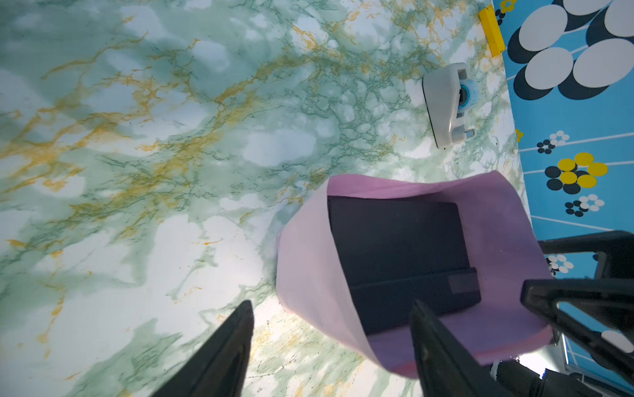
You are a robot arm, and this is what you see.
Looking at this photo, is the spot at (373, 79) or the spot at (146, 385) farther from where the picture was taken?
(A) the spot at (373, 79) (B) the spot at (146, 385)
A
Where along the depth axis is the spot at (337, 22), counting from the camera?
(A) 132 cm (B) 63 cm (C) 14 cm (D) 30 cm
D
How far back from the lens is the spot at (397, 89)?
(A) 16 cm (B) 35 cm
B
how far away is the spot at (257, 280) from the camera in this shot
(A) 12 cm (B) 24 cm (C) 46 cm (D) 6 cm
B
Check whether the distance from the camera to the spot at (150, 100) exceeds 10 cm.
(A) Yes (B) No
A
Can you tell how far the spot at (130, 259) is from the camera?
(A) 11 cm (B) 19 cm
B
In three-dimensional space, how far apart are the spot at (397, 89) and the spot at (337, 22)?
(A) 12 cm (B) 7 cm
A
